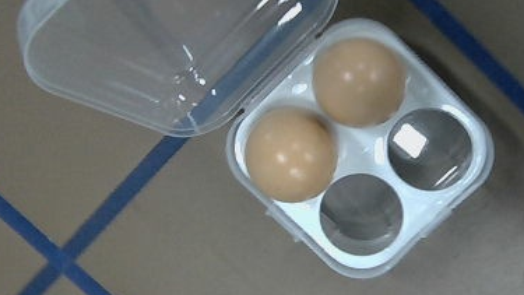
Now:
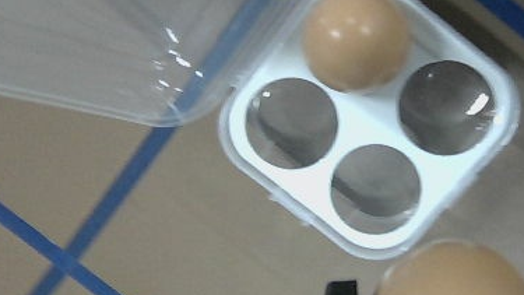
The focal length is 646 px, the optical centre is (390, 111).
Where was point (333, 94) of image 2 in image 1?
[334, 126]
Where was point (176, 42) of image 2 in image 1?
[193, 62]
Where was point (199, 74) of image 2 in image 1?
[213, 93]
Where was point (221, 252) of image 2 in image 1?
[209, 259]
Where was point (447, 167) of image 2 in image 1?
[427, 201]
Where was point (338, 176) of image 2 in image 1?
[325, 200]
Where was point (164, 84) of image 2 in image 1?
[181, 98]
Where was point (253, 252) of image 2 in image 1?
[239, 262]
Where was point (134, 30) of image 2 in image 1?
[158, 48]
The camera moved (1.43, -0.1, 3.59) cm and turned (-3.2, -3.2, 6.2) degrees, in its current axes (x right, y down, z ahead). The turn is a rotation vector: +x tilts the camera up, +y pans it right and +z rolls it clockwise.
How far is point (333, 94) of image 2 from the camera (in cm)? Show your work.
Same point in image 1: (334, 126)
Lens distortion: small
Corrected for the turn = (334, 126) rotated by (3.2, 3.2, -6.2) degrees = (370, 94)
Disparity in x = 370 − 333 = 37 px
Pixels from centre = 370 − 390 = -20 px
Depth = (focal length × move right − pixels from centre × move ahead) ÷ disparity = (646 × 1.43 − (-20) × 3.59) ÷ 37 = (923.78 − (-71.8)) ÷ 37 = 995.58 ÷ 37 = 26.9 cm
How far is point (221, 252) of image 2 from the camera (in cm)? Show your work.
Same point in image 1: (209, 259)
Lens distortion: small
Corrected for the turn = (209, 259) rotated by (3.2, 3.2, -6.2) degrees = (264, 236)
Disparity in x = 264 − 221 = 43 px
Pixels from centre = 264 − 390 = -126 px
Depth = (focal length × move right − pixels from centre × move ahead) ÷ disparity = (646 × 1.43 − (-126) × 3.59) ÷ 43 = (923.78 − (-452.34)) ÷ 43 = 1376.12 ÷ 43 = 32.0 cm
